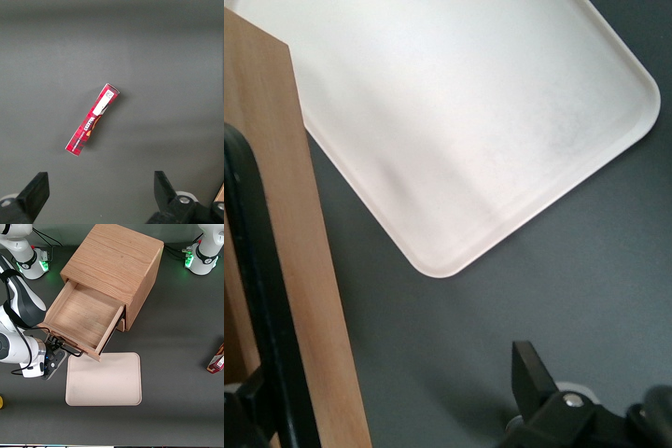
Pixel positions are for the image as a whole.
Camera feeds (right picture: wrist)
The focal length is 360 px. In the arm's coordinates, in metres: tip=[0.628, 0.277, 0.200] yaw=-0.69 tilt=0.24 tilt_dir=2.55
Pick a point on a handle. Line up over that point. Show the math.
Handle: pixel (249, 251)
Going straight down, the gripper lands at: (466, 245)
Offset right in the picture ≈ -0.031 m
Offset up in the picture ≈ 0.052 m
Picture right, in the arm's axes = (cos(yaw), sin(yaw)) = (cos(-0.69), sin(-0.69)) = (0.771, -0.637)
Picture up, in the arm's axes = (-sin(yaw), cos(yaw)) = (0.637, 0.771)
Move = offset right × picture right + offset up × picture up = -0.031 × (0.771, -0.637) + 0.052 × (0.637, 0.771) = (0.009, 0.060) m
Goal = tip + move = (0.628, 0.277) + (0.009, 0.060) = (0.637, 0.337) m
Length of the move = √(0.009² + 0.060²) = 0.061 m
Lined up already (within 0.02 m)? 0.061 ≥ 0.02, so no
